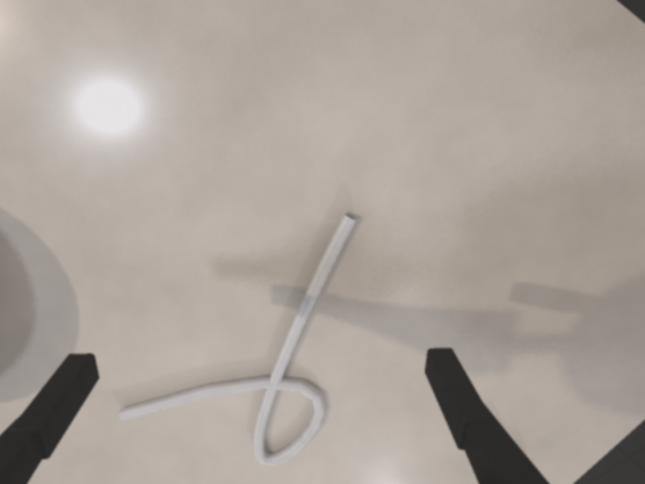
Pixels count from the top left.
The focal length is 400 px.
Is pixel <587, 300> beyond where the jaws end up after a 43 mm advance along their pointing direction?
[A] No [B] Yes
B
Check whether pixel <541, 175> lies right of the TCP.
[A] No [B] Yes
B
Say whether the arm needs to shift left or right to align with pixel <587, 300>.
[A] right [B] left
A
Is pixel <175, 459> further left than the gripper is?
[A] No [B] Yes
B
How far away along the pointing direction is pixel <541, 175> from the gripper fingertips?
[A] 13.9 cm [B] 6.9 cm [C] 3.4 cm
B
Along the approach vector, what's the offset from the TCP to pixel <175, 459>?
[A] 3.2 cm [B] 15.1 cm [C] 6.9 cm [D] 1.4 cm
C
